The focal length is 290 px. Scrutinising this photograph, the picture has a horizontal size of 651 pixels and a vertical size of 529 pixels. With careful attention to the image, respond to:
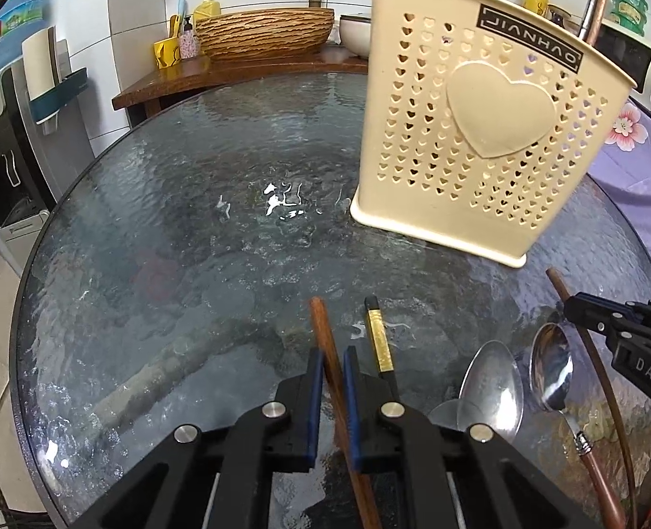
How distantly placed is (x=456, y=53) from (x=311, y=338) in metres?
0.15

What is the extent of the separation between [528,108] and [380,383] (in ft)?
0.46

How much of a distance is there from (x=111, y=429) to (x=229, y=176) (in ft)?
0.68

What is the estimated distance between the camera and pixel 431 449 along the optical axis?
57mm

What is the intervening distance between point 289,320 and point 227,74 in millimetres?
657

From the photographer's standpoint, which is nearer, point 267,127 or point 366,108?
point 366,108

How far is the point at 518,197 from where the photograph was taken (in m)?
0.14

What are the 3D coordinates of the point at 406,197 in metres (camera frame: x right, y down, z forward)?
(0.049, -0.042, 0.169)

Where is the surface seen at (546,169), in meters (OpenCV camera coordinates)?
(0.120, -0.055, 0.117)

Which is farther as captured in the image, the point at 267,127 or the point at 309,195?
the point at 267,127

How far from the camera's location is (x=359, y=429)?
7.0 centimetres

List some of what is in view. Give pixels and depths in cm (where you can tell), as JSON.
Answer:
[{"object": "cream perforated utensil holder", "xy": [476, 129], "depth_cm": 11.8}, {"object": "black-and-gold chopstick", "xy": [379, 339], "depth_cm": 13.3}, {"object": "glass table", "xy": [186, 255]}, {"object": "water dispenser", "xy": [2, 170]}, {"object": "woven basin", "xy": [264, 32]}, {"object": "brown wooden chopstick", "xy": [321, 321], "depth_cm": 14.1}]

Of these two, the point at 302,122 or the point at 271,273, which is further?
the point at 302,122

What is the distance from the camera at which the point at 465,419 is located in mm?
104

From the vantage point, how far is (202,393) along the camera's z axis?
0.389 feet

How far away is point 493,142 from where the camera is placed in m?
0.12

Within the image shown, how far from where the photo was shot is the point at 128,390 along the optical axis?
0.11 m

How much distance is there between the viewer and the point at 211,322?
0.471 feet
